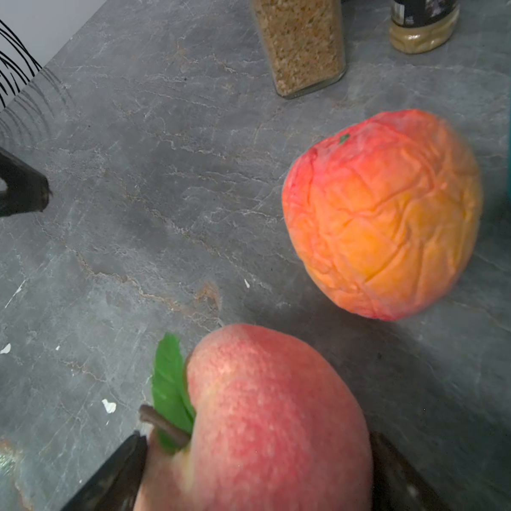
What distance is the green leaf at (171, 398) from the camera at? 9.4 cm
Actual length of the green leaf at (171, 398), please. 3.0 cm
